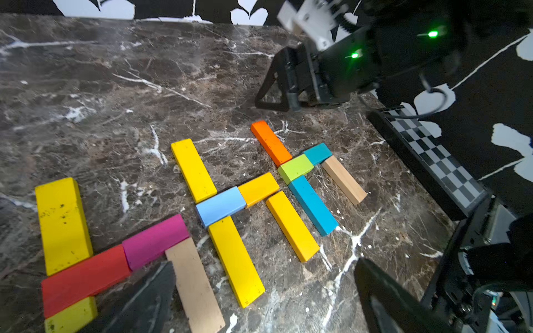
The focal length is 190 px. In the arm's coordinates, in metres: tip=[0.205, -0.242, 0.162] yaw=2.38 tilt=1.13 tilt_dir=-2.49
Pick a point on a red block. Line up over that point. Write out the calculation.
Red block: at (83, 278)
Spot straight below the gripper: (221, 290)
Gap right in the image ≈ -0.129 m
Gap up in the image ≈ 0.006 m
Image right, in the arm's axes = (cos(yaw), sin(yaw)) = (cos(2.38), sin(2.38)) = (-0.724, 0.690)
Image up, in the arm's axes = (-sin(yaw), cos(yaw)) = (-0.690, -0.724)
Move = gap right × image right + gap up × image up = -0.129 × (-0.724, 0.690) + 0.006 × (-0.690, -0.724) = (0.089, -0.093) m
New position = tip + move = (0.205, -0.242) + (0.089, -0.093) = (0.294, -0.335) m
Distance to move = √(0.089² + (-0.093)²) = 0.129 m
Lined up to begin with (within 0.02 m)? 0.129 ≥ 0.02, so no
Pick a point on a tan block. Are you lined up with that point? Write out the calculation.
Tan block: at (195, 285)
Spot straight below the gripper: (221, 290)
Gap right in the image ≈ -0.029 m
Gap up in the image ≈ 0.003 m
Image right, in the arm's axes = (cos(yaw), sin(yaw)) = (cos(2.38), sin(2.38)) = (-0.724, 0.690)
Image up, in the arm's axes = (-sin(yaw), cos(yaw)) = (-0.690, -0.724)
Move = gap right × image right + gap up × image up = -0.029 × (-0.724, 0.690) + 0.003 × (-0.690, -0.724) = (0.019, -0.022) m
New position = tip + move = (0.205, -0.242) + (0.019, -0.022) = (0.224, -0.264) m
Distance to move = √(0.019² + (-0.022)²) = 0.029 m
Lined up (within 0.02 m)? 0.029 ≥ 0.02, so no
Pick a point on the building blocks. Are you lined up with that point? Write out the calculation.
Building blocks: at (218, 205)
Spot straight below the gripper: (221, 290)
Gap right in the image ≈ -0.016 m
Gap up in the image ≈ 0.086 m
Image right, in the arm's axes = (cos(yaw), sin(yaw)) = (cos(2.38), sin(2.38)) = (-0.724, 0.690)
Image up, in the arm's axes = (-sin(yaw), cos(yaw)) = (-0.690, -0.724)
Move = gap right × image right + gap up × image up = -0.016 × (-0.724, 0.690) + 0.086 × (-0.690, -0.724) = (-0.048, -0.073) m
New position = tip + move = (0.205, -0.242) + (-0.048, -0.073) = (0.157, -0.315) m
Distance to move = √((-0.048)² + (-0.073)²) = 0.087 m
Lined up (within 0.02 m)? 0.087 ≥ 0.02, so no
